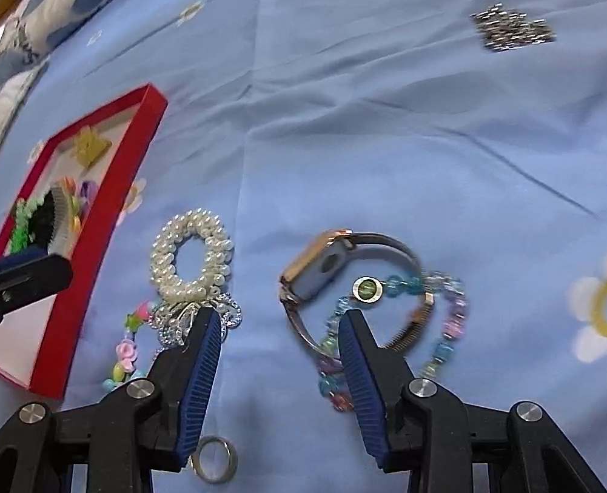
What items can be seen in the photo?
Watch, pearly bracelet, beaded bracelets, ring, silver chain, red-edged box, gripper
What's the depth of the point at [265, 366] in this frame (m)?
0.163
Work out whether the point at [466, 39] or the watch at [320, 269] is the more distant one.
point at [466, 39]
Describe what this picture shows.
A black gripper is held above a blue flowered cloth with a watch, bracelets and other jewellery spread out near an open red-edged box.
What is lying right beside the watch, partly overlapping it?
A colourful beaded bracelet
